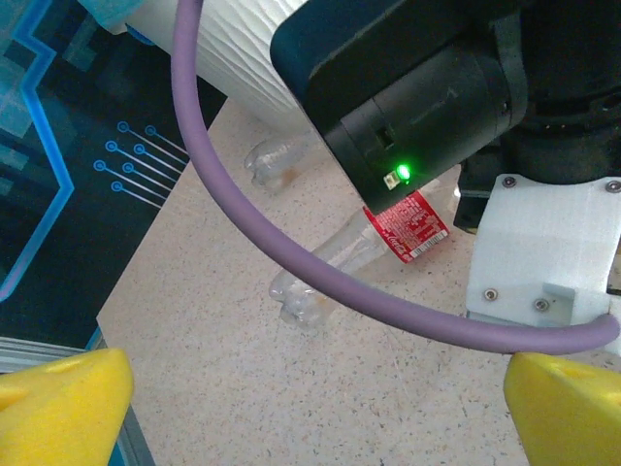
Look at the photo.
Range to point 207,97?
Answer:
It's 67.5 centimeters away.
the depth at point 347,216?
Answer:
Approximately 40.7 centimeters.
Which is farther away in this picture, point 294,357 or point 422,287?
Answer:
That would be point 294,357.
